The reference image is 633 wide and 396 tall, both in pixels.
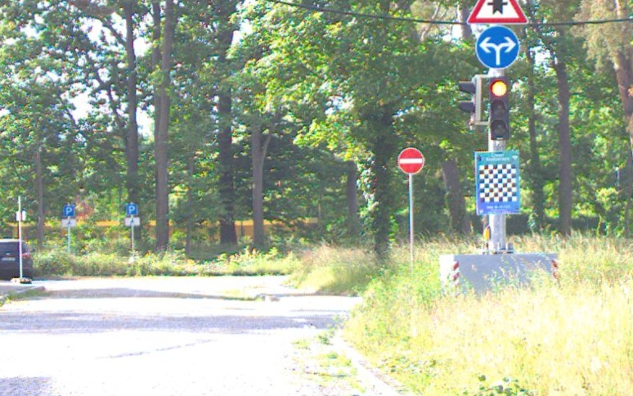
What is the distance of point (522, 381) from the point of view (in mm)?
21686

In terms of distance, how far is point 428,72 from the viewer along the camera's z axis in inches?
2577

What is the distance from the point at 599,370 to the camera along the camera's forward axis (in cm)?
2019

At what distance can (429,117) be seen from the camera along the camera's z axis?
6855 centimetres

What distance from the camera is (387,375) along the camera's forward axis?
29.9 m

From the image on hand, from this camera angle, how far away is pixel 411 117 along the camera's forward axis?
6903 centimetres

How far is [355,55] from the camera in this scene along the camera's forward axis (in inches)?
2585

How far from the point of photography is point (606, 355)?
22.3 meters

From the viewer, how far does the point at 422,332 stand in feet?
97.7
